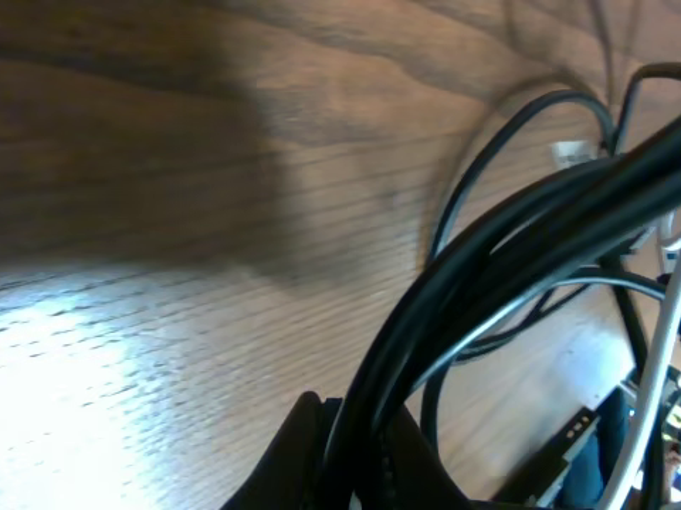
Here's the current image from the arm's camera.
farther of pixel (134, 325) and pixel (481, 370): pixel (481, 370)
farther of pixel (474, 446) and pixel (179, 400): pixel (474, 446)
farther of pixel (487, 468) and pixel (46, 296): pixel (487, 468)
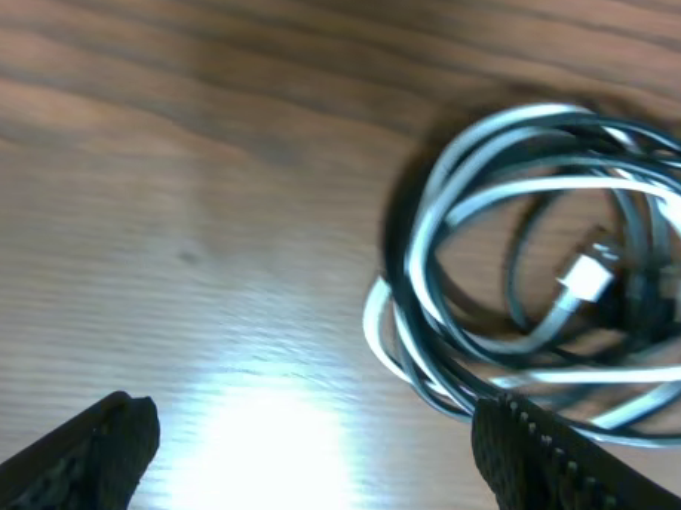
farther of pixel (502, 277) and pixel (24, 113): pixel (502, 277)
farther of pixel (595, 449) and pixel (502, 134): pixel (502, 134)
